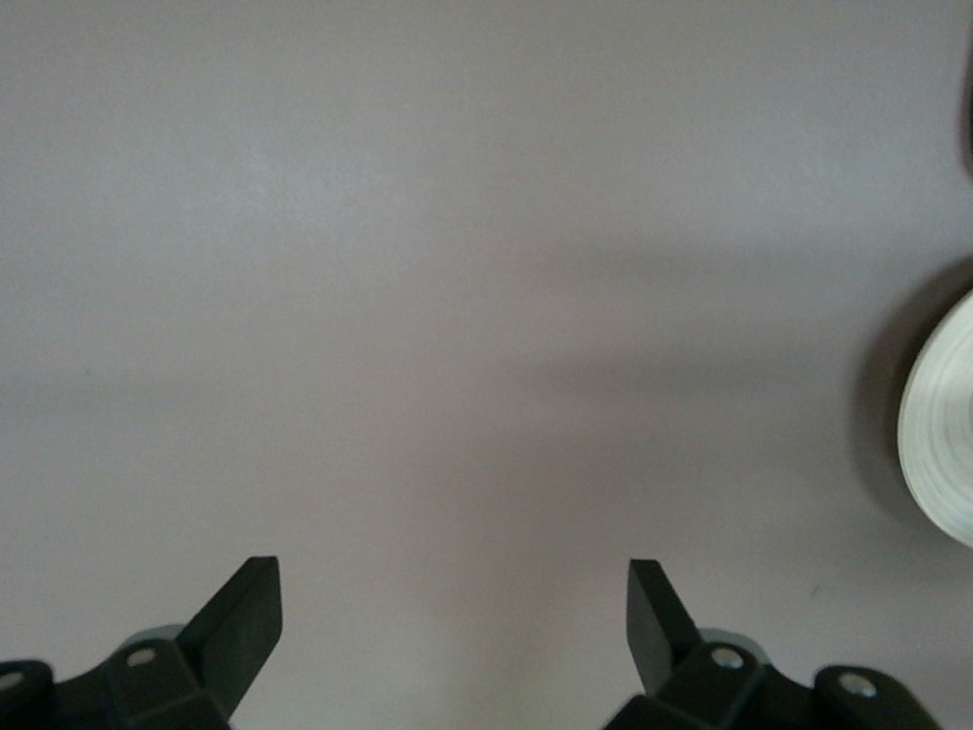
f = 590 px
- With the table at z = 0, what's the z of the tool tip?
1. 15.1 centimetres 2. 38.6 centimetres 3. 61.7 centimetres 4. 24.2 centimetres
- 2
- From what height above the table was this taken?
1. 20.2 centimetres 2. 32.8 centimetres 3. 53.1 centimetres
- 3
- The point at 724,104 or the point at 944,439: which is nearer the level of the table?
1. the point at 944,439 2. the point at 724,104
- 2
